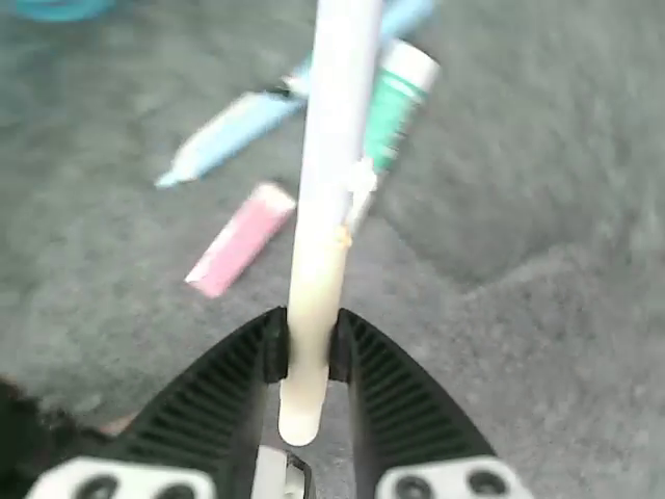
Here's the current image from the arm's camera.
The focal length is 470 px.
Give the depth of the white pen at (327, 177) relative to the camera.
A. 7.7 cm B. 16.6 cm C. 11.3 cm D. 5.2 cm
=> C. 11.3 cm
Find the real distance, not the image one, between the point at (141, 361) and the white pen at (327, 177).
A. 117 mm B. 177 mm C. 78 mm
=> B. 177 mm
